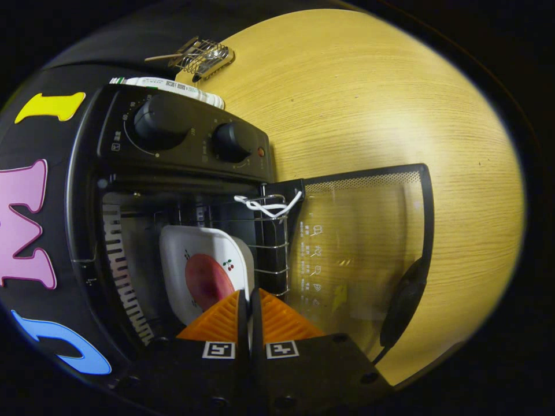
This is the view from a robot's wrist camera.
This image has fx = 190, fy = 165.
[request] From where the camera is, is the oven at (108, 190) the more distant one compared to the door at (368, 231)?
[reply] no
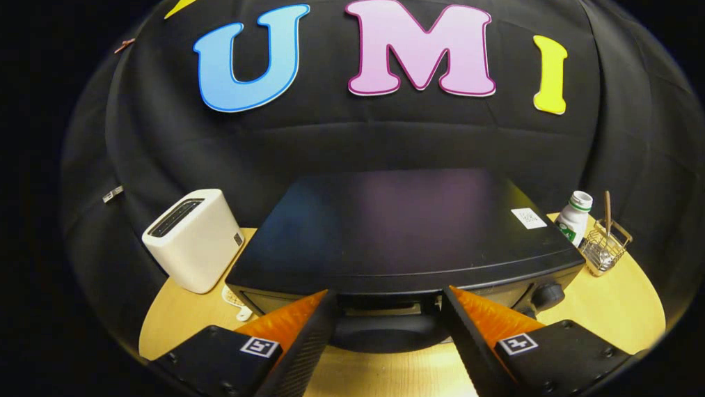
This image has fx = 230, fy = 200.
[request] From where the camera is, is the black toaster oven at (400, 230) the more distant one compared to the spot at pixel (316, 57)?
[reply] no
